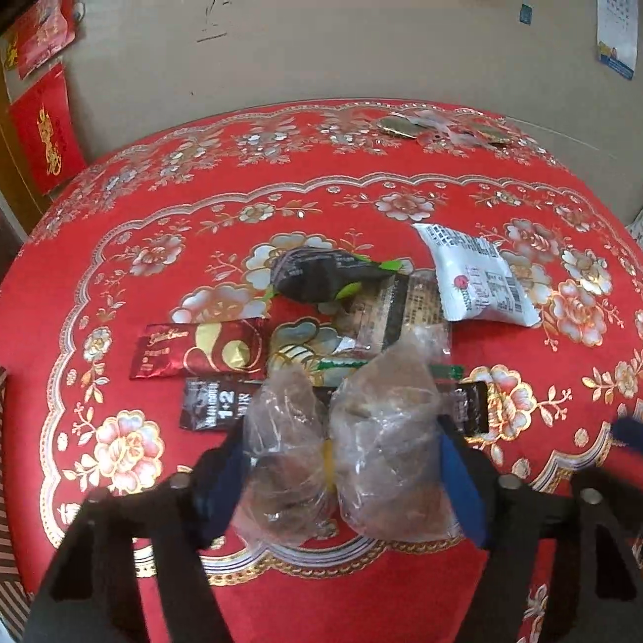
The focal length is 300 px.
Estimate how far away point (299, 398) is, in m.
0.103
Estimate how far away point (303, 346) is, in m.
0.157
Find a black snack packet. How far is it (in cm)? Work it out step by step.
Pixel: (310, 275)
Opposite edges: (271, 271), (374, 281)
Size in pixels = sqrt((374 - 271)**2 + (281 - 271)**2) = 103 px
Real size ~ 4.7 cm
Depth = focal length * real size / size in pixels = 300 * 4.7 / 103 = 13.7 cm
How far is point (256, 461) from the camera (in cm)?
9.3
